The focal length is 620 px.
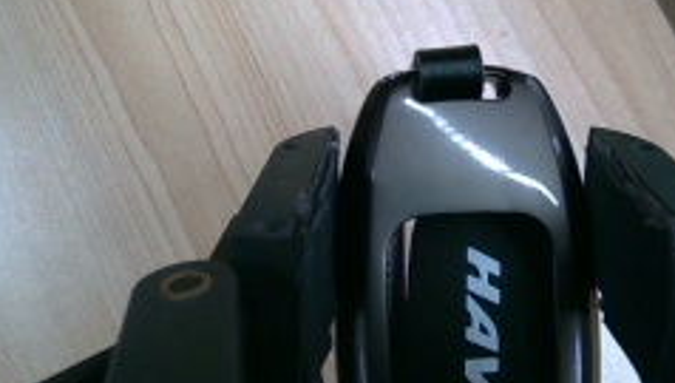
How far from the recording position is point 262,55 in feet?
0.63

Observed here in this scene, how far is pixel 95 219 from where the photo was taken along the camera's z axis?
192 millimetres

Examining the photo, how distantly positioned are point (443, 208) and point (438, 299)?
14mm

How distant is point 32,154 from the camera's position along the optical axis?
7.63 inches

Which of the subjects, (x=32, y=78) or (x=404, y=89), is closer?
(x=404, y=89)

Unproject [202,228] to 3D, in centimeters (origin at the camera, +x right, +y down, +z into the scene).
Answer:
(-3.9, 1.1, 19.1)

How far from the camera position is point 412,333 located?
0.09 m

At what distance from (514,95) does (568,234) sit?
0.065 feet

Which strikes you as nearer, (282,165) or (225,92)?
(282,165)

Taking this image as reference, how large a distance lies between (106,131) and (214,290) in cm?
14.2

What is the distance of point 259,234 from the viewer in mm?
68

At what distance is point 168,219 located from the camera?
19.1 centimetres

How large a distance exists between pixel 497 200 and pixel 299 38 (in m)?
0.13

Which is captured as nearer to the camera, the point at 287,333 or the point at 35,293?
the point at 287,333

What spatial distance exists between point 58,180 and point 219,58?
0.06 m

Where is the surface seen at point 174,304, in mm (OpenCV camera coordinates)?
(-16, 11, 64)

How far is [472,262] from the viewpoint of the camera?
8.5 centimetres

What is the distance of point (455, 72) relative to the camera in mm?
75

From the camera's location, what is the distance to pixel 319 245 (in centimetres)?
7.7

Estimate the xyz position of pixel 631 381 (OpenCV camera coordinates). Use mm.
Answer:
(90, 58, 184)
